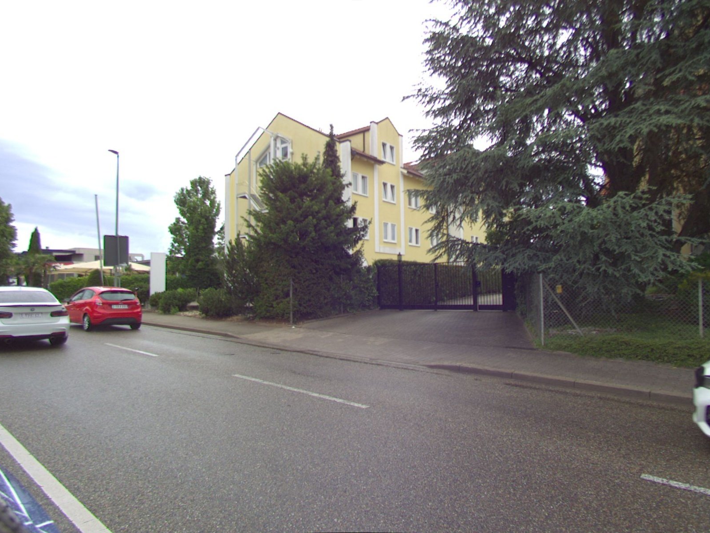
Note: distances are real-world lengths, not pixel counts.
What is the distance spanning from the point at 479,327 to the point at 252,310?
8.60m

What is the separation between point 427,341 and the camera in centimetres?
1125

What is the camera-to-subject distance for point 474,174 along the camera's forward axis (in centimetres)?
1043

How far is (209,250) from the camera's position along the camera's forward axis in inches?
1684

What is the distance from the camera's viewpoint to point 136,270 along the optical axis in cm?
4361

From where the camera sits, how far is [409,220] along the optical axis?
37.8 m

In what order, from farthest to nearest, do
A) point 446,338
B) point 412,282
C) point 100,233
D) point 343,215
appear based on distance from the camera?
point 100,233, point 412,282, point 343,215, point 446,338

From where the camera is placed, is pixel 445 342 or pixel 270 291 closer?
pixel 445 342

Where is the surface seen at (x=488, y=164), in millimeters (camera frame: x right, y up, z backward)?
(2981, 2213, -9819)

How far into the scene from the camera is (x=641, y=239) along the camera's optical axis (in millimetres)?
8441

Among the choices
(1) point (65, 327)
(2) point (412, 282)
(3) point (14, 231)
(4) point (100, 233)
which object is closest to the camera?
(1) point (65, 327)

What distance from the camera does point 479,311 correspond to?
52.4 feet

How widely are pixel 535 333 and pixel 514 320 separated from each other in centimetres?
273

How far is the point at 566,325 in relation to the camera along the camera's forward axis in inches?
438

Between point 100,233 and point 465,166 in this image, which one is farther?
point 100,233

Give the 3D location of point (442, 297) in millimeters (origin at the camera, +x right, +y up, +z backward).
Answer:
(4560, -1569, -23122)

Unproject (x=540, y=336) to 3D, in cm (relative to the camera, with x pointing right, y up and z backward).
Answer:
(444, -162, -1055)

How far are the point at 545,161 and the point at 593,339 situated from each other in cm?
419

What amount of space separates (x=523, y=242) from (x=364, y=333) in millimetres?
5572

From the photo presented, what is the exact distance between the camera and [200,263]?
42125 millimetres

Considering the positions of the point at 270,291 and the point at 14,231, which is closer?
the point at 270,291

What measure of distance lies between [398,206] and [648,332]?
28.0 metres

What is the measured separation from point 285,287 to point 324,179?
13.6ft
